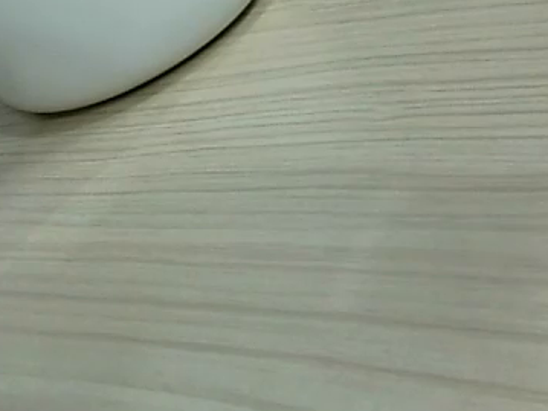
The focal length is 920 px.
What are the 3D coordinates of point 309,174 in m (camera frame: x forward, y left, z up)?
(0.143, -0.005, 0.005)

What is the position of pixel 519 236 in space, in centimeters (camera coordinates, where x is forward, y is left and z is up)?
(11.3, -3.1, -0.4)

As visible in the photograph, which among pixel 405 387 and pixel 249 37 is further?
pixel 249 37

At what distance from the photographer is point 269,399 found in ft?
0.363

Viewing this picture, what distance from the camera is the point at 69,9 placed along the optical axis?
170 mm

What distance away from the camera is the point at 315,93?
6.31 inches

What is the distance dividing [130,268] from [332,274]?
0.122 ft

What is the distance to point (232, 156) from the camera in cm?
15.6

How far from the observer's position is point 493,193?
122 mm

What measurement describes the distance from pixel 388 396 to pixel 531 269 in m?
0.024

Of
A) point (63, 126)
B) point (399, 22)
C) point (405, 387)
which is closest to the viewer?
point (405, 387)

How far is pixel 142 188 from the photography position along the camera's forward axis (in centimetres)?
16.1

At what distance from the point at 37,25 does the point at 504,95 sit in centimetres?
9.2

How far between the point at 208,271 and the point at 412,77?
0.159 feet

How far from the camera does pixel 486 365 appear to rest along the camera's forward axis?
0.329 feet

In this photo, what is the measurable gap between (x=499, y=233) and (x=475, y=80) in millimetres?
37

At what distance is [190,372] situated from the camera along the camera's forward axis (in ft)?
0.394

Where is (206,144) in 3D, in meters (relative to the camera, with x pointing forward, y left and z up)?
(0.163, 0.012, 0.011)

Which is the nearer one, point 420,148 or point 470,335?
point 470,335

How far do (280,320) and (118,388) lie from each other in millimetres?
25

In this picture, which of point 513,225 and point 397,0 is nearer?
point 513,225

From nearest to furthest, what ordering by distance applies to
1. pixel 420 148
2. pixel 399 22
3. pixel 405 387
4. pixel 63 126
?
1. pixel 405 387
2. pixel 420 148
3. pixel 399 22
4. pixel 63 126

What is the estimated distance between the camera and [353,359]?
11.0 centimetres
